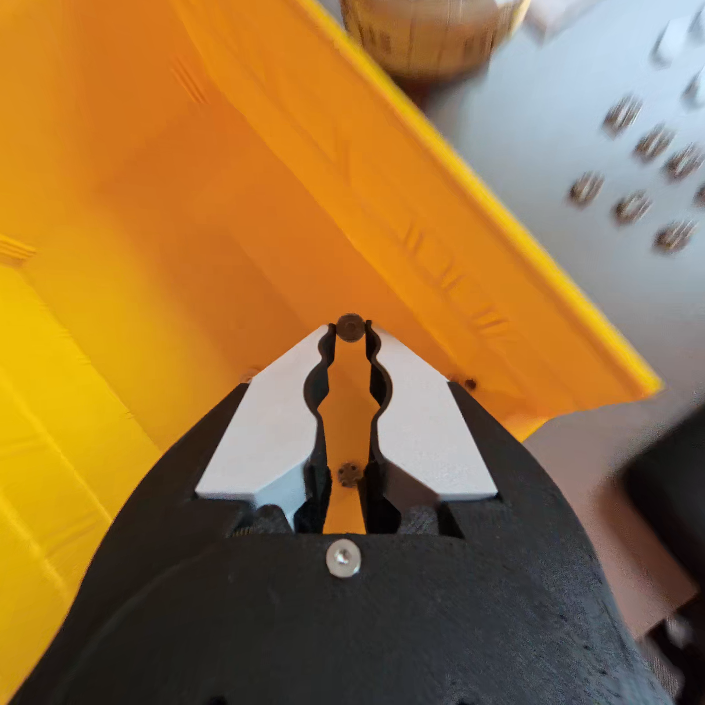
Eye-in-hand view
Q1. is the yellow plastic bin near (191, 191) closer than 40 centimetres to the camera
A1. yep

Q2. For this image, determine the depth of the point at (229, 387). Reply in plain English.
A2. In this image, the depth of the point at (229, 387) is roughly 19.2 centimetres.

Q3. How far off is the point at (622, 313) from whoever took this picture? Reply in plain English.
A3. The camera is separated from the point at (622, 313) by 18.5 centimetres.

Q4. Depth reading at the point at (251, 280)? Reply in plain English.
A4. In this image, the depth of the point at (251, 280) is roughly 19.3 centimetres.

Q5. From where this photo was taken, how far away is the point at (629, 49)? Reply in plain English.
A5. Relative to the camera, the point at (629, 49) sits at a depth of 18.8 centimetres.

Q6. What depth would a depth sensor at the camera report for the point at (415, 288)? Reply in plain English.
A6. The point at (415, 288) lies at roughly 15.9 centimetres from the camera.

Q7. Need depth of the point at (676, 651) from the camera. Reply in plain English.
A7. From the lens, the point at (676, 651) is about 20.0 centimetres away.

